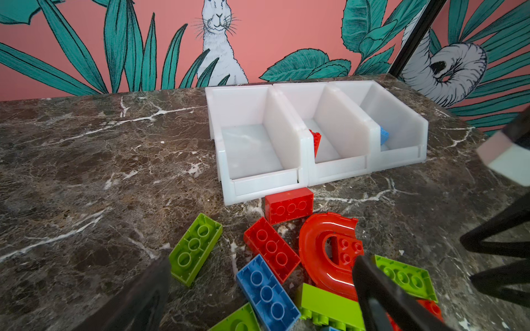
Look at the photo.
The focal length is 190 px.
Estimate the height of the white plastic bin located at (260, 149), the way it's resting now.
7.8 centimeters

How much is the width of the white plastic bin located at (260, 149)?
12.4 centimeters

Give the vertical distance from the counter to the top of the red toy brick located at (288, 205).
3.4 centimeters

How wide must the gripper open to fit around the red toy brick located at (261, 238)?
3.0 centimeters

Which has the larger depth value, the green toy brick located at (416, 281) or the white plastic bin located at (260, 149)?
the white plastic bin

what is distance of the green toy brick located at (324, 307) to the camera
17.4 centimeters

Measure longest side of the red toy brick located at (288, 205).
6.8 centimeters

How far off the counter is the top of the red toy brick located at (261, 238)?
2.3 centimeters

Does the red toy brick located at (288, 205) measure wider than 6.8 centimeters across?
nope

